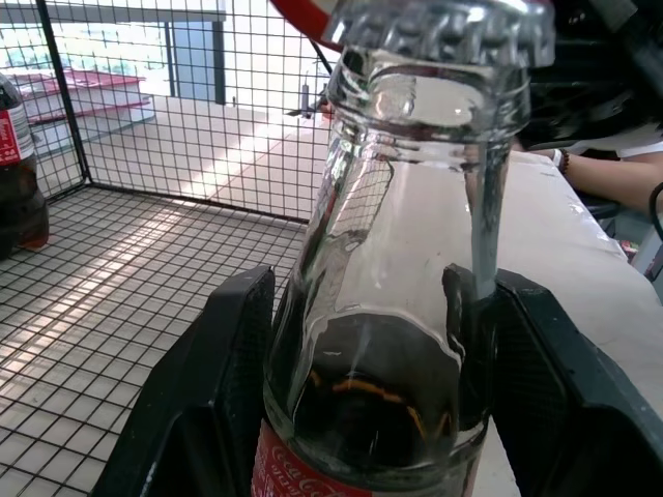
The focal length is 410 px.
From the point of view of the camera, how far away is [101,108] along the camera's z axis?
0.487 meters

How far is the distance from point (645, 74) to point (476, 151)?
70 mm

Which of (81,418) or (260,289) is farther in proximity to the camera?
(81,418)

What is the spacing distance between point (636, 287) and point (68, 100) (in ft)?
1.683

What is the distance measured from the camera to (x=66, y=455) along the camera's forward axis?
167 millimetres

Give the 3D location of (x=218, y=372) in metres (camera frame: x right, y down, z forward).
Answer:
(-0.017, 0.019, 0.061)

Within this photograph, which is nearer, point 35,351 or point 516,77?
point 516,77

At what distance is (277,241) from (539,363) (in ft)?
0.906

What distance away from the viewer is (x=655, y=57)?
3.93 inches

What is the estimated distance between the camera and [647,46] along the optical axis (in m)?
0.100

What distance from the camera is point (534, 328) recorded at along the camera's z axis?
6.7 centimetres

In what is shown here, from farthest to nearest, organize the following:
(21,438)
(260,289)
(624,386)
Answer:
(21,438)
(260,289)
(624,386)

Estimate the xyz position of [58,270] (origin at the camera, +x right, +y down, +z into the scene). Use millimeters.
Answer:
(-185, 15, 275)

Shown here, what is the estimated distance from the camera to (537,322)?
68 millimetres

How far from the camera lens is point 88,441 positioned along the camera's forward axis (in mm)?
173

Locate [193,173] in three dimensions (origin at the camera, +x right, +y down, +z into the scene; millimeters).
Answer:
(-145, -81, 431)

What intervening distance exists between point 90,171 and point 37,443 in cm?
31.7

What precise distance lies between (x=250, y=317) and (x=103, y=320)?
0.202 m

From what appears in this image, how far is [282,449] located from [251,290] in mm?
30

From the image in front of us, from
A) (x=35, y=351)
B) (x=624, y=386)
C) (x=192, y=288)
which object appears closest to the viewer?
(x=624, y=386)

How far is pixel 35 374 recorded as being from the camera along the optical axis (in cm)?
20.1

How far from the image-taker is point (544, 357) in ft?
0.208

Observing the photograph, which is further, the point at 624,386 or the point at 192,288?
the point at 192,288
